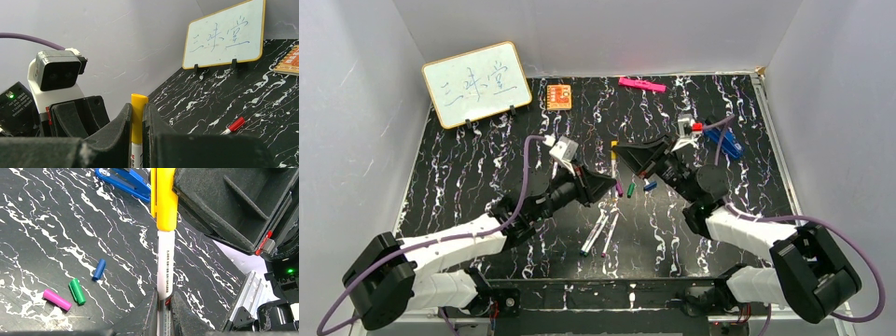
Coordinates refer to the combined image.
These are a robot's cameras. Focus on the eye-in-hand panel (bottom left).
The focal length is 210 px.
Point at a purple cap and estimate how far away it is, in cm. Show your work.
Position in the image: (56, 300)
Edges: (43, 292), (69, 308)
Apparent span = sqrt((69 - 43)^2 + (308 - 292)^2) = 31 px
Real span: about 4.2 cm
Distance from the camera = focal length * real span / apparent span = 210 * 4.2 / 31 = 28.5 cm
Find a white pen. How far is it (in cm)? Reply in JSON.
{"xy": [164, 266], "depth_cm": 12.9}
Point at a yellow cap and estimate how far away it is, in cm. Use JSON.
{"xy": [164, 189], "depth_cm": 10.3}
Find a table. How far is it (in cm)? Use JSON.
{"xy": [48, 226], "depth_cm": 36.1}
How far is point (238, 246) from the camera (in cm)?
15.0
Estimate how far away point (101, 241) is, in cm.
41.0
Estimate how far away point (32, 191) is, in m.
0.380
